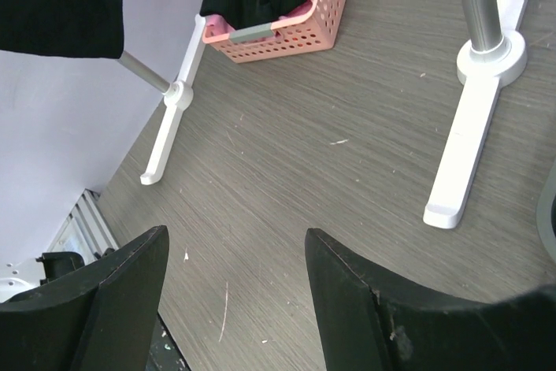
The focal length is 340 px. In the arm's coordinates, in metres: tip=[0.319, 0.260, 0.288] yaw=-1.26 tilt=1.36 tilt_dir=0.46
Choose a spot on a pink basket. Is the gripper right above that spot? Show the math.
Pink basket: pixel (300, 35)
Going straight down, the gripper lands at: (390, 301)
Gap right in the image ≈ -0.041 m
Gap up in the image ≈ 0.360 m
Image right, in the arm's axes = (cos(yaw), sin(yaw)) = (cos(-1.26), sin(-1.26)) = (0.306, -0.952)
Image up, in the arm's axes = (-sin(yaw), cos(yaw)) = (0.952, 0.306)
Move = gap right × image right + gap up × image up = -0.041 × (0.306, -0.952) + 0.360 × (0.952, 0.306) = (0.330, 0.149) m
Target = tip + move = (0.319, 0.260) + (0.330, 0.149) = (0.649, 0.409) m
Length of the move = √(0.330² + 0.149²) = 0.362 m
Lined up (within 0.02 m)? 0.362 ≥ 0.02, so no
